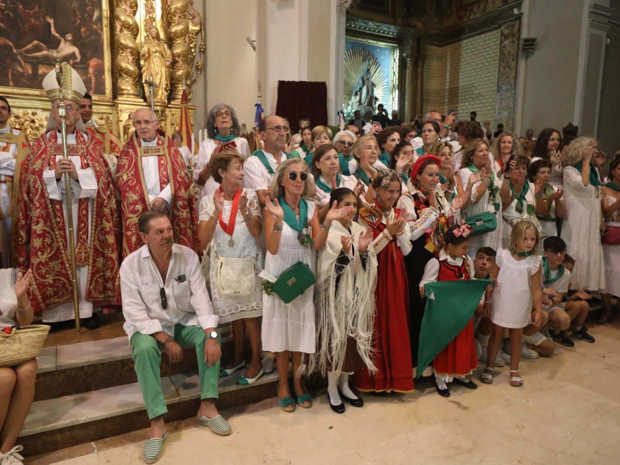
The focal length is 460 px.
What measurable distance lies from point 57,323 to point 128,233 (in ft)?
3.17

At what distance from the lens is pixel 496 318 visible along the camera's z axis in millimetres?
3803

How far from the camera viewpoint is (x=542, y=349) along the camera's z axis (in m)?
4.31

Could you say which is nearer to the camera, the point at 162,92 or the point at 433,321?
the point at 433,321

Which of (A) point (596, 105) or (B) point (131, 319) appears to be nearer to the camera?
(B) point (131, 319)

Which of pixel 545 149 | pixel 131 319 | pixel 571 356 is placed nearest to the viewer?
pixel 131 319

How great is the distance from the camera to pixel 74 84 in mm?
3682

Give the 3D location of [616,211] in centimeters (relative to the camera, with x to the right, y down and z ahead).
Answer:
(350, -24, 529)

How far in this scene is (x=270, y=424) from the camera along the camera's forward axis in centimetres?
310

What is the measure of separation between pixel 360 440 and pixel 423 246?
1.49 meters

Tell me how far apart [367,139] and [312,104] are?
14.9 feet

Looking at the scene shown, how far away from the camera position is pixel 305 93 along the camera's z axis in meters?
8.21

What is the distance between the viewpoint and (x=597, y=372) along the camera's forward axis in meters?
4.06

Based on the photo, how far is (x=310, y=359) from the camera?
3264 mm

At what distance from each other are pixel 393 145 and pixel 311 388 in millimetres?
2480

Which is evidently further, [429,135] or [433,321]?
[429,135]

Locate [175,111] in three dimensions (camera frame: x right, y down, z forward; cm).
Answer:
(-238, -213, 813)

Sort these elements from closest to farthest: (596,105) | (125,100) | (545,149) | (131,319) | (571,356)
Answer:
(131,319) < (571,356) < (545,149) < (125,100) < (596,105)

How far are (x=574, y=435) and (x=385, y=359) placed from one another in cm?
131

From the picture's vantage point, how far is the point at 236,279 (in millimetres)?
3120

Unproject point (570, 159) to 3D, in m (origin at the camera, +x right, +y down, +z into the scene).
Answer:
(2.94, -0.82, 5.21)

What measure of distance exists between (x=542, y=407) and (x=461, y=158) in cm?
246

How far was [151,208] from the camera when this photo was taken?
378 centimetres
